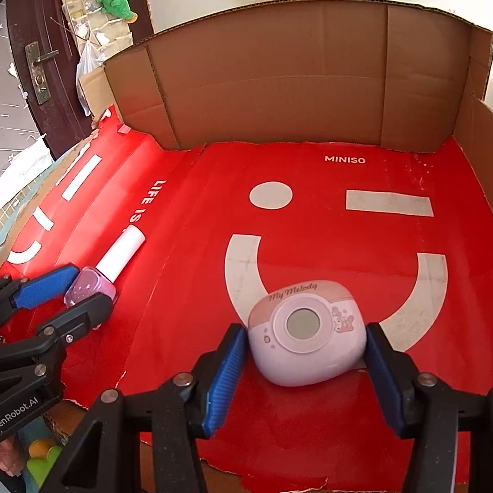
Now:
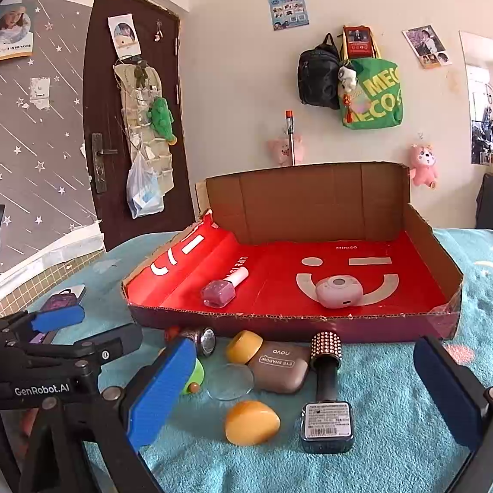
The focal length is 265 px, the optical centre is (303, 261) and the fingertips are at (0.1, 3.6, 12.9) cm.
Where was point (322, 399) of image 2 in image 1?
out of view
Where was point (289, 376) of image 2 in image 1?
out of view
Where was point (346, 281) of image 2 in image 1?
[321, 322]
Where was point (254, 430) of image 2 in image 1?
out of view
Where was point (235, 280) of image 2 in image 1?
[116, 261]
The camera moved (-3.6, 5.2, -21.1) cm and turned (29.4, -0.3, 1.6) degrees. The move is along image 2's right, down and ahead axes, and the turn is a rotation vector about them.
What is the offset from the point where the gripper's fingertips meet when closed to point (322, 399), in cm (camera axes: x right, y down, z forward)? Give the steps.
Match in image 1: out of view, so can't triangulate
Estimated depth ≈ 17.0 cm
Right of the camera ≈ 1.4 cm
Down from the camera ≈ 9.7 cm
Offset = (right, down, depth) - fingertips = (1.4, 9.7, 17.0) - (0.1, 3.6, 12.9) = (1.3, 6.1, 4.1) cm
If I closed now, would that point be between the fingertips? no
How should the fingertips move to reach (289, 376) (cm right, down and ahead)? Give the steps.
Match in image 1: out of view, so can't triangulate
Estimated depth ≈ 19.2 cm
Right of the camera ≈ -1.1 cm
Down from the camera ≈ 8.9 cm
Offset = (right, down, depth) - fingertips = (-1.1, 8.9, 19.2) - (0.1, 3.6, 12.9) = (-1.2, 5.3, 6.3) cm
If I closed now, would that point be between the fingertips? no
